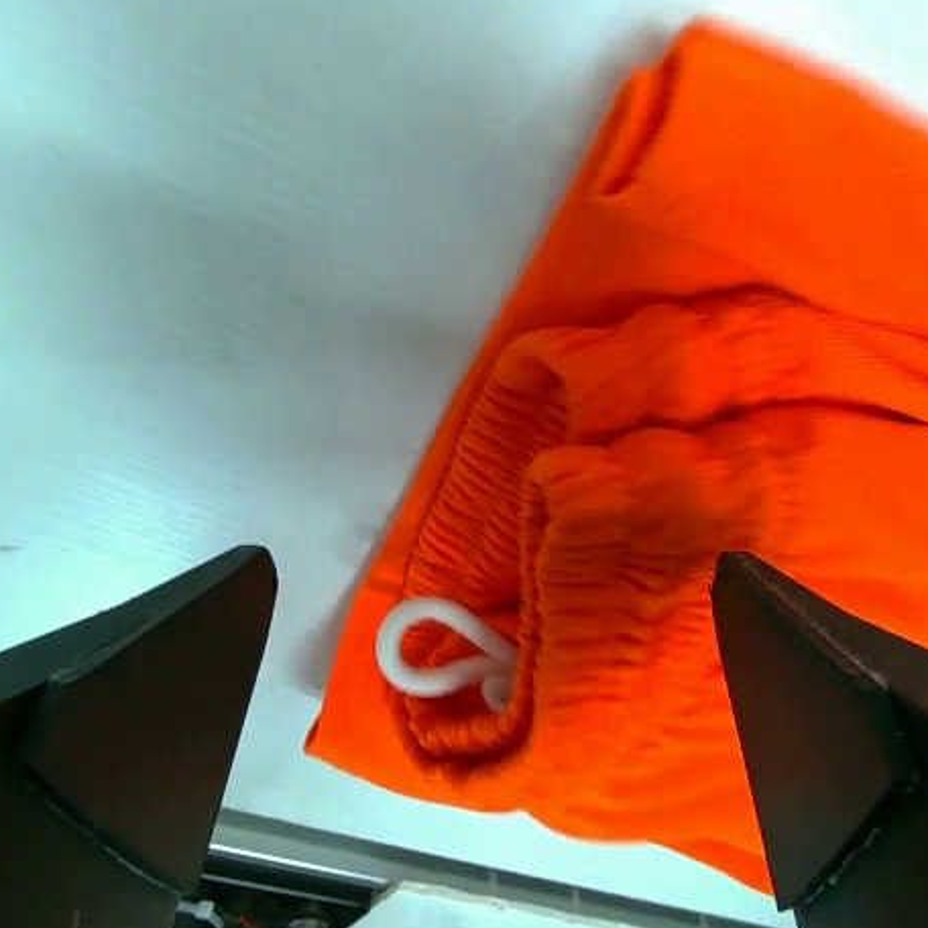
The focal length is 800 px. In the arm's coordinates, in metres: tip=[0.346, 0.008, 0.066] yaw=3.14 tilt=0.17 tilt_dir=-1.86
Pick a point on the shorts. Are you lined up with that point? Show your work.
Shorts: at (859, 430)
Where the gripper would land: (486, 412)
Gap right in the image: about 0.083 m
Gap up in the image: about 0.001 m
Image right, in the arm's axes = (cos(yaw), sin(yaw)) = (cos(3.14), sin(3.14)) = (-1.000, 0.002)
Image up, in the arm's axes = (-sin(yaw), cos(yaw)) = (-0.002, -1.000)
Move = gap right * image right + gap up * image up = 0.083 * (-1.000, 0.002) + 0.001 * (-0.002, -1.000) = (-0.083, -0.001) m
New position = tip + move = (0.346, 0.008) + (-0.083, -0.001) = (0.263, 0.007) m
Distance to move = sqrt((-0.083)^2 + (-0.001)^2) = 0.083 m
Lined up (within 0.02 m)? 0.083 >= 0.02, so no
